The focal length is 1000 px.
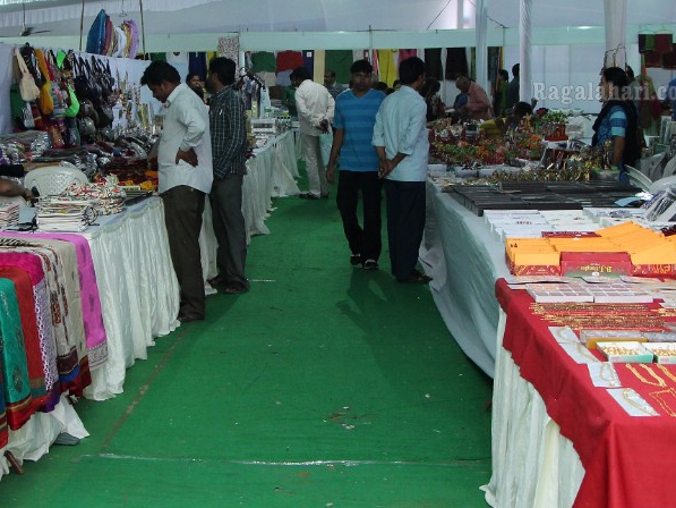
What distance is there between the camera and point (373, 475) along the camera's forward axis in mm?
3566

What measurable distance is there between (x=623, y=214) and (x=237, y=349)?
2.03 metres

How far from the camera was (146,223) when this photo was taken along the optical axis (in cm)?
553

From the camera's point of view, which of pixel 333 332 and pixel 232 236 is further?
pixel 232 236

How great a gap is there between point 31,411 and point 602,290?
6.24 feet

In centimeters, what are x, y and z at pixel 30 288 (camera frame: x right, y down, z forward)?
(-108, 12, 342)

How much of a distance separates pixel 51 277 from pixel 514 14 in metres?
18.2

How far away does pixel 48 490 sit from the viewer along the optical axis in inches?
133

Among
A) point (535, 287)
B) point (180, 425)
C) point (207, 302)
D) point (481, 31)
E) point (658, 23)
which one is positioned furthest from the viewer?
point (658, 23)

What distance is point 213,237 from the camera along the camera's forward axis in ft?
23.3

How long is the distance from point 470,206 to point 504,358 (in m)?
2.27

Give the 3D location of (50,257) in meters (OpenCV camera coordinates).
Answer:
(-1.10, 0.02, 3.74)

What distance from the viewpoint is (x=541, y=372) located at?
2.63 m

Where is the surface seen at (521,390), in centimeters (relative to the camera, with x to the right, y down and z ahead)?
(52, 39, 295)

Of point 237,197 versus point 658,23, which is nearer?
point 237,197

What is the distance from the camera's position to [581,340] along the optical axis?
2.63 meters

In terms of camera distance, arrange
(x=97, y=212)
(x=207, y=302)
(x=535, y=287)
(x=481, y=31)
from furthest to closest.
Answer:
1. (x=481, y=31)
2. (x=207, y=302)
3. (x=97, y=212)
4. (x=535, y=287)

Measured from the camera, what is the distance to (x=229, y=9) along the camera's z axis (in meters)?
20.2

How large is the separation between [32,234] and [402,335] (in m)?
2.24

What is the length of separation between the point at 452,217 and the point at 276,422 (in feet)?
6.61

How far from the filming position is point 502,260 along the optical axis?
393 centimetres

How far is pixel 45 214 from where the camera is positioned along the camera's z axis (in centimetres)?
470

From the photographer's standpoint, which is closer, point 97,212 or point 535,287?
point 535,287
